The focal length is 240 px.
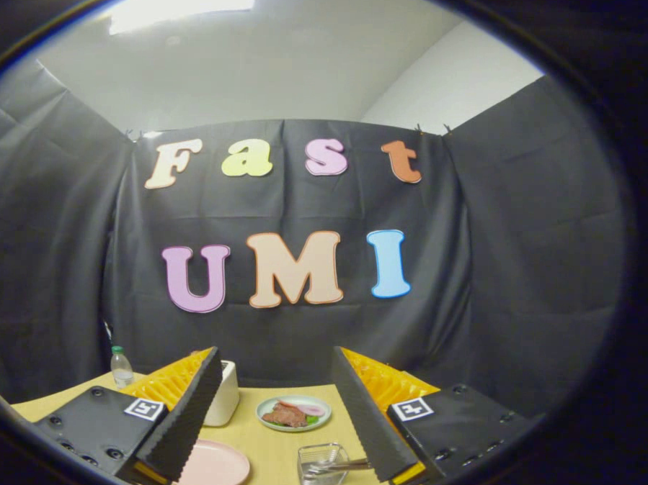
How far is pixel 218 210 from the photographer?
0.87 meters

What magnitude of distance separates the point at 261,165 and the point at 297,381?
1018mm

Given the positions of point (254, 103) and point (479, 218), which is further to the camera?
point (254, 103)

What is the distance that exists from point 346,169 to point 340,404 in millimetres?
983

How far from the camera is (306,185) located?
3.009 feet

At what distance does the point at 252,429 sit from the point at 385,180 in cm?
108.3

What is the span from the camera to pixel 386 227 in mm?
902

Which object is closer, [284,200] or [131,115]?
[284,200]

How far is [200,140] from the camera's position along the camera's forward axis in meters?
0.96

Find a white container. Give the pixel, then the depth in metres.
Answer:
(227, 392), 0.445 metres

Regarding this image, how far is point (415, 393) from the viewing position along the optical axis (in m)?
0.07

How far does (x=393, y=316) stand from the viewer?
833mm

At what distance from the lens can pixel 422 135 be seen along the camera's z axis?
3.312ft

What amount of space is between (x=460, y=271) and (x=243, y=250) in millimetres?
854

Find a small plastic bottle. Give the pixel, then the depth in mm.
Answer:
[121, 367], 353 mm

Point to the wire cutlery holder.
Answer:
(320, 465)

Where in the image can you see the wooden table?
(273, 442)

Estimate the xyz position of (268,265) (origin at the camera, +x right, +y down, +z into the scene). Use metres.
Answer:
(-0.199, 0.096, 0.831)

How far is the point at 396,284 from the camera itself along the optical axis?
853 mm

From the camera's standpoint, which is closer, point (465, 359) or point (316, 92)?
point (465, 359)

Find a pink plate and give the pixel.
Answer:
[214, 466]

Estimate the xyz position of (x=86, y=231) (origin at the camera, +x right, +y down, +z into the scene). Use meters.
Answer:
(-1.069, -0.089, 0.661)
